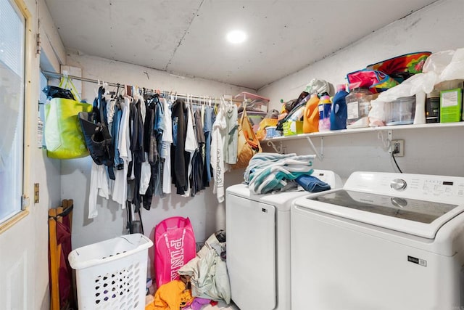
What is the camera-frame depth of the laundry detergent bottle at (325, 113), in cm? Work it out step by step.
Edges: (324, 94), (324, 131)
Actual size across the line of sight ≈ 31.6 cm
Size in pixels = 131 - 94 = 37 px
Focal length ≈ 190 px
Distance from the camera = focal length · actual size / size in pixels = 190 · 31.6 / 37 = 162.3 cm
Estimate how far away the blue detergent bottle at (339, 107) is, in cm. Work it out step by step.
Edges: (340, 84), (337, 130)
Actual size across the line of sight ≈ 36.6 cm
Size in pixels = √((340 - 337)² + (130 - 84)²) = 46 px
Distance from the camera = focal length · actual size / size in pixels = 190 · 36.6 / 46 = 151.2 cm
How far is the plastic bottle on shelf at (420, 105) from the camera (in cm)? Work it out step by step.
Edges: (420, 91), (419, 124)
Actual size across the line of sight ≈ 19.0 cm
Size in pixels = √((420 - 419)² + (124 - 91)²) = 33 px
Distance from the camera = focal length · actual size / size in pixels = 190 · 19.0 / 33 = 109.4 cm
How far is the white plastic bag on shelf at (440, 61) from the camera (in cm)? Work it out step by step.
Edges: (422, 72), (454, 50)
Actual size across the line of sight ≈ 22.5 cm
Size in pixels = √((454 - 422)² + (72 - 50)²) = 39 px
Distance from the camera = focal length · actual size / size in pixels = 190 · 22.5 / 39 = 109.6 cm
